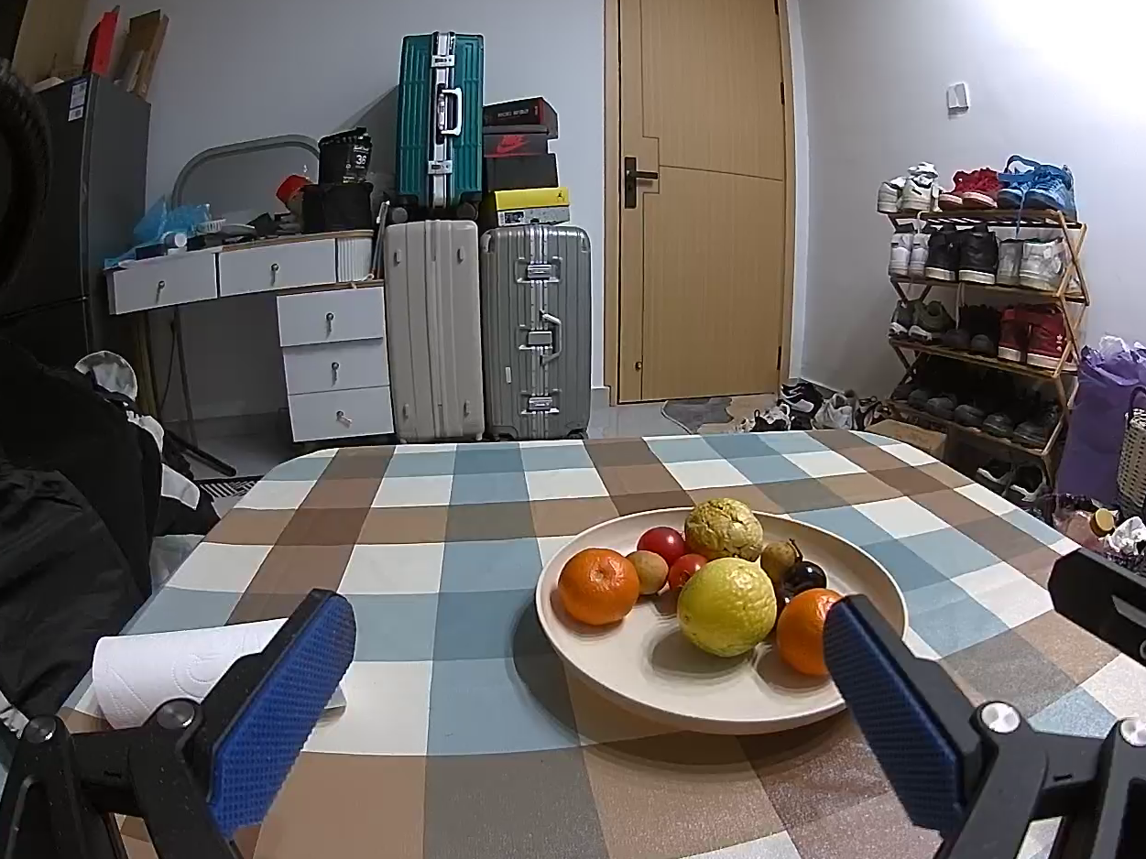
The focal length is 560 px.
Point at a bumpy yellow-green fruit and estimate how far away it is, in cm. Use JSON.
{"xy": [722, 524], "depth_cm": 36.1}
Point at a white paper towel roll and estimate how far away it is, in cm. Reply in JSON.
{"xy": [142, 673], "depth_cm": 19.7}
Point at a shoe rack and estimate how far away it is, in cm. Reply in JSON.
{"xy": [1058, 380], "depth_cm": 128.5}
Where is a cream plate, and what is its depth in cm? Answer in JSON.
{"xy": [640, 660], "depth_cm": 29.1}
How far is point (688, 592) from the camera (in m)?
0.28
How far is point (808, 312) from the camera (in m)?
2.89
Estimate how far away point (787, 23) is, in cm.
239.6
